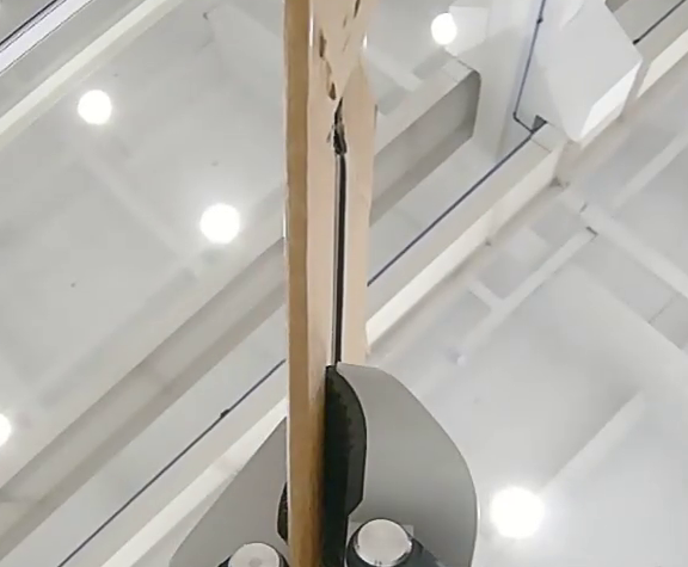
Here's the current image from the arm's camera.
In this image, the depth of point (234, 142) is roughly 408 cm.
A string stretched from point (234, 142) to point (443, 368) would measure 213 cm.
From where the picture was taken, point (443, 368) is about 423 cm away.
